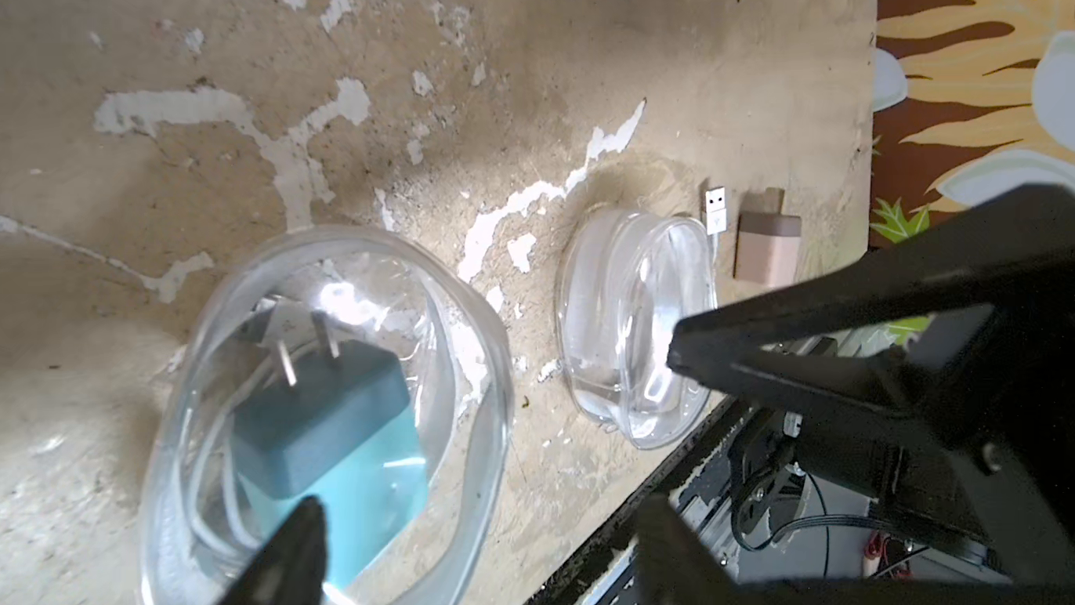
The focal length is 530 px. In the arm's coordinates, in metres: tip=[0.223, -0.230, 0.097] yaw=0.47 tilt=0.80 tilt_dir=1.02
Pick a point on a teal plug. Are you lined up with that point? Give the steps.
Teal plug: pixel (320, 419)
Where the gripper would land if it went straight down: (358, 437)
Offset right in the picture ≈ -0.009 m
Offset up in the picture ≈ 0.007 m
Picture right, in the arm's axes = (cos(yaw), sin(yaw)) = (cos(0.47), sin(0.47)) = (0.892, 0.453)
Picture up, in the arm's axes = (-sin(yaw), cos(yaw)) = (-0.453, 0.892)
Move = offset right * picture right + offset up * picture up = -0.009 * (0.892, 0.453) + 0.007 * (-0.453, 0.892) = (-0.011, 0.002) m
Target = tip + move = (0.223, -0.230) + (-0.011, 0.002) = (0.212, -0.228) m
Length of the move = sqrt((-0.011)^2 + 0.002^2) = 0.011 m
Lined up (within 0.02 m)? 0.011 < 0.02, so yes
